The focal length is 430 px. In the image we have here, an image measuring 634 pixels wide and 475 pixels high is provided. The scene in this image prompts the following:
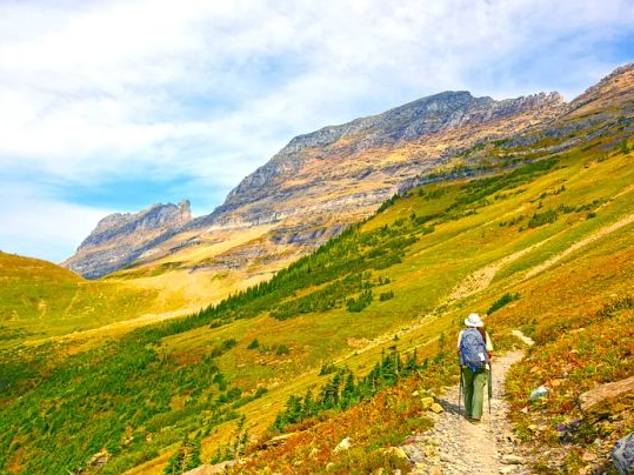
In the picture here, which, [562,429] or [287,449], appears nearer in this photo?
[562,429]

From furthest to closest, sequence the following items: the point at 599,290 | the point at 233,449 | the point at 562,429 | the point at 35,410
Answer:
the point at 35,410 → the point at 599,290 → the point at 233,449 → the point at 562,429

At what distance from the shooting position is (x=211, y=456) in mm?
23998

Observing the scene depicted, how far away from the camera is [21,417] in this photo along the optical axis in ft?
186

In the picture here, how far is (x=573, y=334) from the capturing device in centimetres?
1892

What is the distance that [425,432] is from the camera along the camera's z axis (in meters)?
13.5

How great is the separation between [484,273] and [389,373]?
4154 centimetres

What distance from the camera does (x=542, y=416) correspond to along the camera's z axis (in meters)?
12.9

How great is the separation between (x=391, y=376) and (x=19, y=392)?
85.5 meters

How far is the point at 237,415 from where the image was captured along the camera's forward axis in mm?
35763

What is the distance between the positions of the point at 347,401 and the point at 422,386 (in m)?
4.40

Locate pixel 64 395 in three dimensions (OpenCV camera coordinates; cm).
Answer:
(-3460, 2179, 6150)

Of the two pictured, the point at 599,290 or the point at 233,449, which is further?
the point at 599,290

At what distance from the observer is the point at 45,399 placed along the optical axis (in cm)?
6263

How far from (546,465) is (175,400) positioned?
147ft

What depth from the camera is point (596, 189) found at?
7694cm

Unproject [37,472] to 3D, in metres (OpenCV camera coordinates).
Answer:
(-25.57, 21.57, 41.28)

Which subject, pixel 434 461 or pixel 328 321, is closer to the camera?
pixel 434 461

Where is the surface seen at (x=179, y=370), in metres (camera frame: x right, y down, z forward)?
(-18.12, 17.77, 58.46)

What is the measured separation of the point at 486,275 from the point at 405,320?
47.5 feet

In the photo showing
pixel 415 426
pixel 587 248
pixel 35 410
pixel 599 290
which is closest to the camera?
pixel 415 426

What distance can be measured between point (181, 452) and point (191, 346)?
50002 mm

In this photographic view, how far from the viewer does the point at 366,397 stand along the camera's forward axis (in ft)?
66.5
